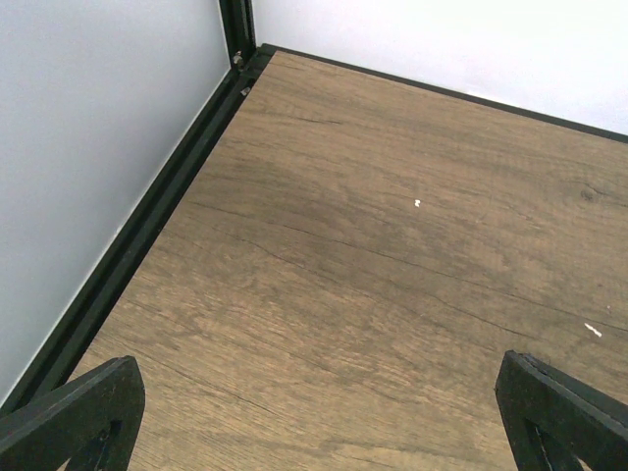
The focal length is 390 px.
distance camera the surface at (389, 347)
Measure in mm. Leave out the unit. 305
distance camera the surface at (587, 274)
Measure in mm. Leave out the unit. 344
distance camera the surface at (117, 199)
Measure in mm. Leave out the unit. 383
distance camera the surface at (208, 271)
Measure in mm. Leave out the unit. 331
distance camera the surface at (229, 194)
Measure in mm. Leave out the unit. 371
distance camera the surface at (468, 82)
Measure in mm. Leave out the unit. 466
